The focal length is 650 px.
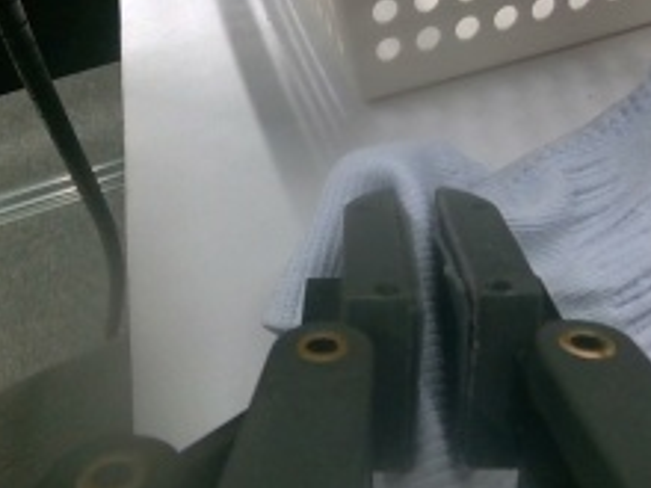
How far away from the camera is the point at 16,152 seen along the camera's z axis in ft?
5.019

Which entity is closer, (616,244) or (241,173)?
(616,244)

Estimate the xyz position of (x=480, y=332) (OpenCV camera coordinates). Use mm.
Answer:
(19, 11, 79)

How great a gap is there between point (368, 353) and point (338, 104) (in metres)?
0.193

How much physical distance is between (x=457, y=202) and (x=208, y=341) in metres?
0.101

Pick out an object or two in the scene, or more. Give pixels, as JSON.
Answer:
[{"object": "ribbed hem", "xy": [397, 170]}]

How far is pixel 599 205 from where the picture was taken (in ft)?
0.580

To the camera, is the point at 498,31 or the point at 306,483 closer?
the point at 306,483

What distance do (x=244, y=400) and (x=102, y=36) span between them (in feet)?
4.667

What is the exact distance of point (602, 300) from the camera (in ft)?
0.517

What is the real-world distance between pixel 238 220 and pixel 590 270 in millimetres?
113

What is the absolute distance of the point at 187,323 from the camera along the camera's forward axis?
7.66 inches

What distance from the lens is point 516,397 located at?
80 mm

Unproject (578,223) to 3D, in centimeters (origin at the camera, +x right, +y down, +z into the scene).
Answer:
(7.0, -0.6, 17.4)

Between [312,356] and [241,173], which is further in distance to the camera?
[241,173]

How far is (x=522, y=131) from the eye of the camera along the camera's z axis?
224 millimetres

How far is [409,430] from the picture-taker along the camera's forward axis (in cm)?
8.2

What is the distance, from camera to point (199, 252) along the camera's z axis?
21.2 cm
